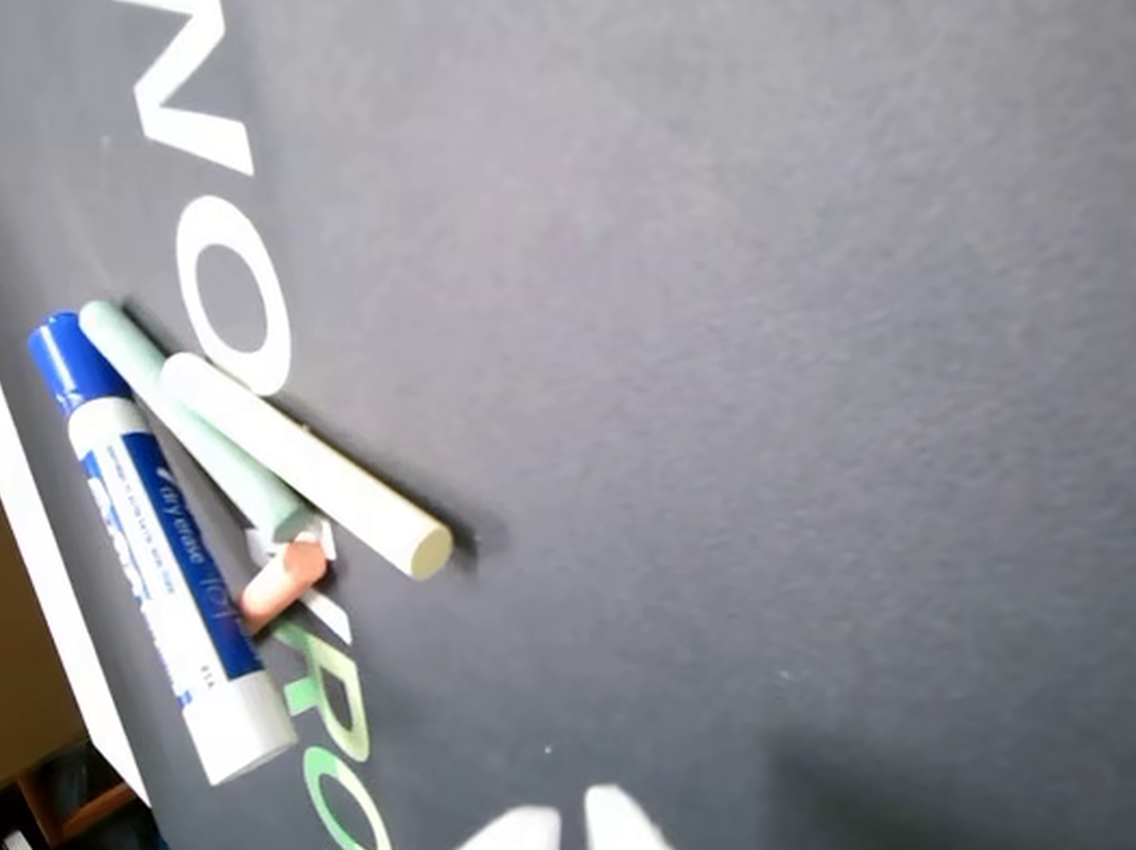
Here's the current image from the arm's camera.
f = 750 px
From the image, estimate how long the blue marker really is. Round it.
12 cm end to end.
